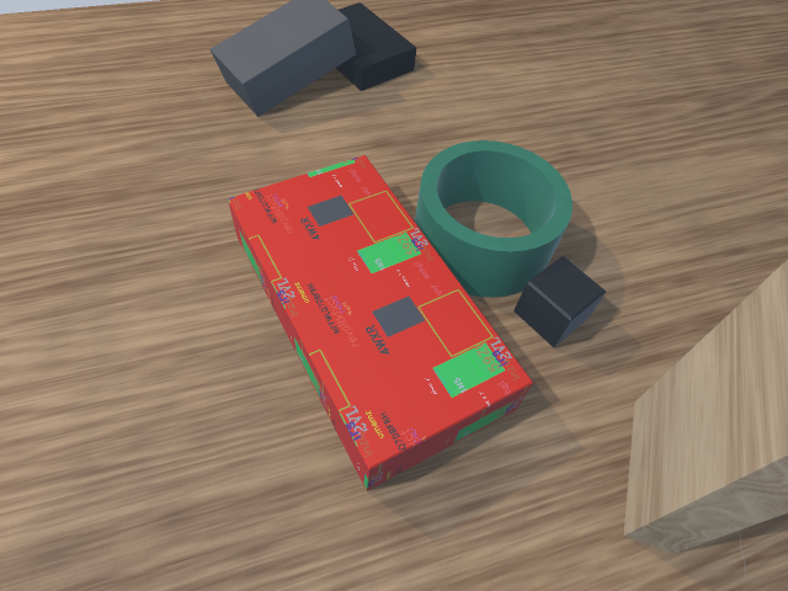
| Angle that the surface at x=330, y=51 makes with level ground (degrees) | 90° |
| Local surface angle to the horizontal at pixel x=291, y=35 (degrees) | 14° |
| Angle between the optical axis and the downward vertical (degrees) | 35° |
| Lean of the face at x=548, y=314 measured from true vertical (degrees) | 0° |
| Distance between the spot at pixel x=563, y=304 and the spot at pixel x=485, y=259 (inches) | 2 inches |
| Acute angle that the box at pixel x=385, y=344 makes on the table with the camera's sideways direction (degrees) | 61° |
